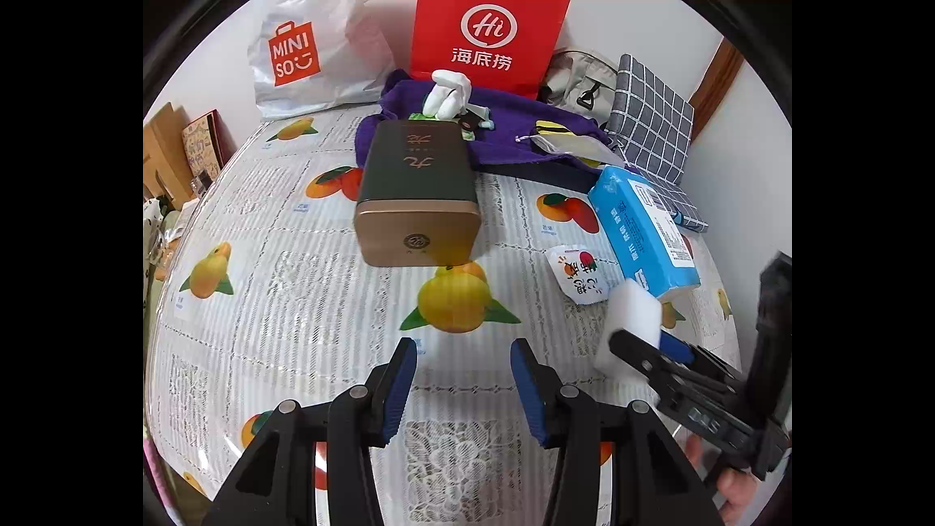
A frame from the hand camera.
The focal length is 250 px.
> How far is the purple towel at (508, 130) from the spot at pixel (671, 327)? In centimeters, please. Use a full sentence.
The estimated distance from the spot at pixel (671, 327) to the purple towel at (508, 130) is 34.3 centimetres.
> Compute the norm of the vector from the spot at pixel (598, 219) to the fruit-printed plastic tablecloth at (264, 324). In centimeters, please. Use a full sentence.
As the crow flies, the spot at pixel (598, 219) to the fruit-printed plastic tablecloth at (264, 324) is 35.4 centimetres.
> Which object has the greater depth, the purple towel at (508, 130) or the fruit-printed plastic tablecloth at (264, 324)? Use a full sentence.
Measured from the camera, the farther of the purple towel at (508, 130) and the fruit-printed plastic tablecloth at (264, 324) is the purple towel.
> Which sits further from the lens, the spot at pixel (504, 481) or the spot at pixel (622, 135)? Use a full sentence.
Comparing the spot at pixel (504, 481) and the spot at pixel (622, 135), the more distant object is the spot at pixel (622, 135).
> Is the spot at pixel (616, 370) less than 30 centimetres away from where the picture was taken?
yes
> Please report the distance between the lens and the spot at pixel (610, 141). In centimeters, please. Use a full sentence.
From where the picture was taken, the spot at pixel (610, 141) is about 32.2 centimetres away.
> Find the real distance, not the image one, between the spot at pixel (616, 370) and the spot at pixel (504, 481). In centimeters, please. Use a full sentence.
The straight-line distance between the spot at pixel (616, 370) and the spot at pixel (504, 481) is 11.4 centimetres.
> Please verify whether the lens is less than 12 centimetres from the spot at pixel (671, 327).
no
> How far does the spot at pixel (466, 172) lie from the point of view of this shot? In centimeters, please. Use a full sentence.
The spot at pixel (466, 172) sits 16.1 centimetres from the camera.
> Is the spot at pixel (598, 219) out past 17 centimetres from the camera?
yes
